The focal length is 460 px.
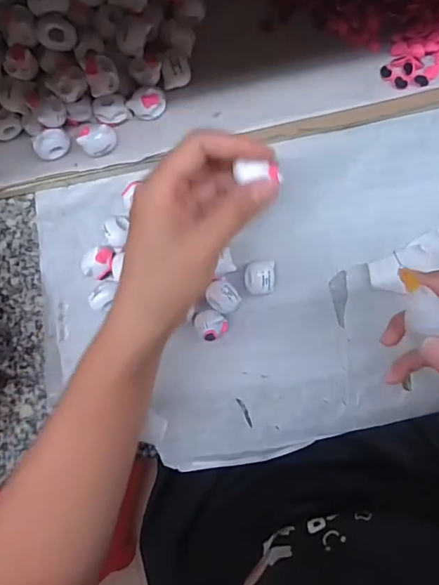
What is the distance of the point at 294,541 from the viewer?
33.2cm

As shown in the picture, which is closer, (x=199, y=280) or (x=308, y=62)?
(x=199, y=280)

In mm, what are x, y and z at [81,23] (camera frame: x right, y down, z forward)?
(-96, -189, 330)

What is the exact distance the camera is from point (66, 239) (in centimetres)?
37.4

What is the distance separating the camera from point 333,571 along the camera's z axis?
303 millimetres

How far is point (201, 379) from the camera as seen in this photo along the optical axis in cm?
35.1

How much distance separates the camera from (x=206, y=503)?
16.93 inches

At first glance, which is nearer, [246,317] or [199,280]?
[199,280]

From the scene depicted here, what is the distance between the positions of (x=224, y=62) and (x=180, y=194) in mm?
164

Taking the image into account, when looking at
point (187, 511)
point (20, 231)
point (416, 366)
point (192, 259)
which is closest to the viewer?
point (192, 259)

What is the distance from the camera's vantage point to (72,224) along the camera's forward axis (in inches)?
14.84

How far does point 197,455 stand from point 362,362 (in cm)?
14.2

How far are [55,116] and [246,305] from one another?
191mm

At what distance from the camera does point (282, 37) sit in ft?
1.11

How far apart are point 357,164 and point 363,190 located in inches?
0.82

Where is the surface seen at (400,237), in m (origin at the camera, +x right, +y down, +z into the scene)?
(0.132, -0.040, 0.326)

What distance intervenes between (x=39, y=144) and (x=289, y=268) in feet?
0.67

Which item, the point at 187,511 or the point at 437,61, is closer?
the point at 437,61

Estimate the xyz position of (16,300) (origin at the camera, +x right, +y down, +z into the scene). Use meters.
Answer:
(-0.160, 0.006, 0.386)

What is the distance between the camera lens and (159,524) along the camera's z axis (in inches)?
18.49

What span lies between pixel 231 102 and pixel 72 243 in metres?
0.17

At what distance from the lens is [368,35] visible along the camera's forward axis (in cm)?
32.3

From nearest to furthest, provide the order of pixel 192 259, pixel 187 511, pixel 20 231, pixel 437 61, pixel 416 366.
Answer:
pixel 192 259
pixel 416 366
pixel 437 61
pixel 20 231
pixel 187 511
